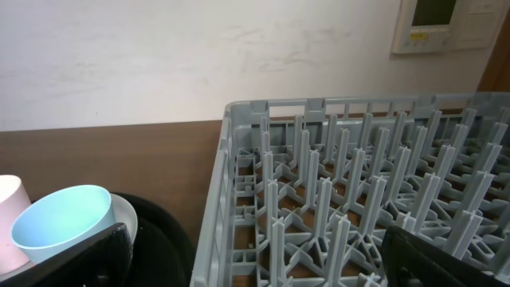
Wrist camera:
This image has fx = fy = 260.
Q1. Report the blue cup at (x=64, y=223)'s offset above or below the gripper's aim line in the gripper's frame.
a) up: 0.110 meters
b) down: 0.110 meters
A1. b

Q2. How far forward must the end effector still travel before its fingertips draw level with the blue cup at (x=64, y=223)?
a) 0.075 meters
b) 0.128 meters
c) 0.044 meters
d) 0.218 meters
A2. b

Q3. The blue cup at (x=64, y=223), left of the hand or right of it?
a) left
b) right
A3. a

